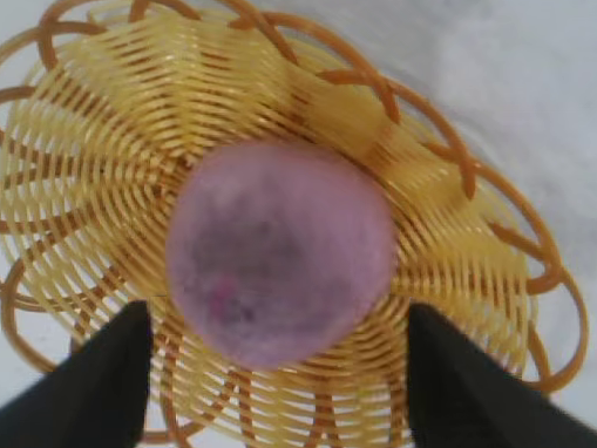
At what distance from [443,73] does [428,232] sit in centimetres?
5.4

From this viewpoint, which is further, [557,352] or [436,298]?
[557,352]

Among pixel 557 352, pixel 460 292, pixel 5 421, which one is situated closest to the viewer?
pixel 5 421

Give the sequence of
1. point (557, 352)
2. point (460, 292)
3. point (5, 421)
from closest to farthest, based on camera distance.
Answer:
point (5, 421) < point (460, 292) < point (557, 352)

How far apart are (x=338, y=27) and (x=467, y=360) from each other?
0.126 m

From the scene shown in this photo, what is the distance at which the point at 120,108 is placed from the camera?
17.3cm

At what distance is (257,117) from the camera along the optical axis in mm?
174

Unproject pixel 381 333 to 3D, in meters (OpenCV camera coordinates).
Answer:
(0.026, 0.034, 0.190)

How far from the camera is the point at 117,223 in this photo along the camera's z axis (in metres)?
0.188

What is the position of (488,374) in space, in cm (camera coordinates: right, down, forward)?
(2.9, 2.3, 9.5)

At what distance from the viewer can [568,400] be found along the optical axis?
0.707 ft

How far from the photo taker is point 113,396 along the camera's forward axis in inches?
3.79

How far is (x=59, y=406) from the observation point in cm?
8.3

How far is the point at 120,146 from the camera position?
18.1 centimetres

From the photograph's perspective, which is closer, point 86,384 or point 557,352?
point 86,384

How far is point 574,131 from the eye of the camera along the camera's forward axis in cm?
18.9

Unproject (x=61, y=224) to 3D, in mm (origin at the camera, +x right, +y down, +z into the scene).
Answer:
(-72, 0, 181)

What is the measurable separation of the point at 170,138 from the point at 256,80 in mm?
33

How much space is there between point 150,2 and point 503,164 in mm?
118

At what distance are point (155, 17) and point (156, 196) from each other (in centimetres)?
5.9

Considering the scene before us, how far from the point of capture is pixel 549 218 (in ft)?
0.643

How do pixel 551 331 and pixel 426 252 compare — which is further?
pixel 551 331

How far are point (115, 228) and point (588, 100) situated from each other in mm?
151
